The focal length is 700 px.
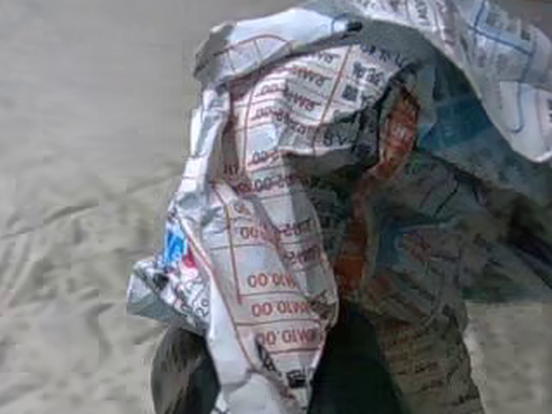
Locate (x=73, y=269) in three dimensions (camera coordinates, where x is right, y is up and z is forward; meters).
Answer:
(-0.189, -0.058, 0.641)

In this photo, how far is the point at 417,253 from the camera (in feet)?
0.394

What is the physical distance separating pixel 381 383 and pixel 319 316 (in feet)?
0.035

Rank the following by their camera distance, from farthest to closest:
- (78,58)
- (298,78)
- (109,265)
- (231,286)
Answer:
1. (78,58)
2. (109,265)
3. (298,78)
4. (231,286)

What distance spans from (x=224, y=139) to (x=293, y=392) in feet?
0.115

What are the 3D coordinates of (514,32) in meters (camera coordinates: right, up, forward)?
(0.032, 0.024, 0.103)

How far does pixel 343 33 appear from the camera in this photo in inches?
3.90

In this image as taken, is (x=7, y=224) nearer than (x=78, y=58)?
Yes

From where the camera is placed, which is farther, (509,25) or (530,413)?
(530,413)

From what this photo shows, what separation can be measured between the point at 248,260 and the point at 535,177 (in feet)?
0.163

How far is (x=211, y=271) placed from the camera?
0.245 ft

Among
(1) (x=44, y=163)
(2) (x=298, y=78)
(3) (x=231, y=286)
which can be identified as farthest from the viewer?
(1) (x=44, y=163)

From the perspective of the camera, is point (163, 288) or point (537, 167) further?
point (537, 167)

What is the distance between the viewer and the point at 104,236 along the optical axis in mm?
685

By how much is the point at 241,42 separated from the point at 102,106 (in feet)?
2.726

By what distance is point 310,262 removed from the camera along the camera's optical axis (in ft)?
0.263

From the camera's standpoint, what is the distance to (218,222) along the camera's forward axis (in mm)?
79

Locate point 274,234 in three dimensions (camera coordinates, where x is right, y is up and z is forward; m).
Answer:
(0.000, -0.003, 0.080)

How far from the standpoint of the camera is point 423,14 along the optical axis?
100 mm

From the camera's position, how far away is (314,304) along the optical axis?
0.077 metres

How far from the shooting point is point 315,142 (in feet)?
0.300

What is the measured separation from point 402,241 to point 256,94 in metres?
0.040

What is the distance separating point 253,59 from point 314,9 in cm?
1.3
